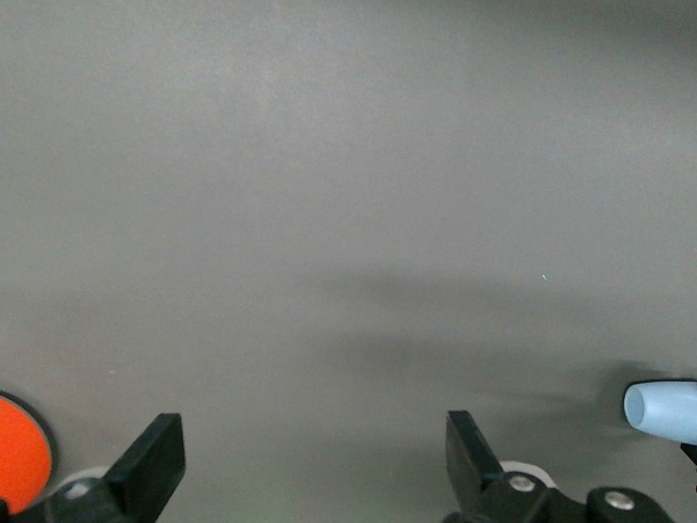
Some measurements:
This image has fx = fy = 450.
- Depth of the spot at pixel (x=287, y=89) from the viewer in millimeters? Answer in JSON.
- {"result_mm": 491}
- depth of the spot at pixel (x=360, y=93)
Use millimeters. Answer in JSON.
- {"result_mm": 492}
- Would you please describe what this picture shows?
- A plain grey surface is seen from a gripper's camera, with black gripper fingers at the bottom, a round orange piece at the left edge and a pale blue cylindrical object at the right edge.
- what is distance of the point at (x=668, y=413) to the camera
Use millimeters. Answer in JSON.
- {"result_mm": 520}
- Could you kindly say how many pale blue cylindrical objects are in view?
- There is one pale blue cylindrical object.
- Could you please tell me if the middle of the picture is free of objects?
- Yes, it is.
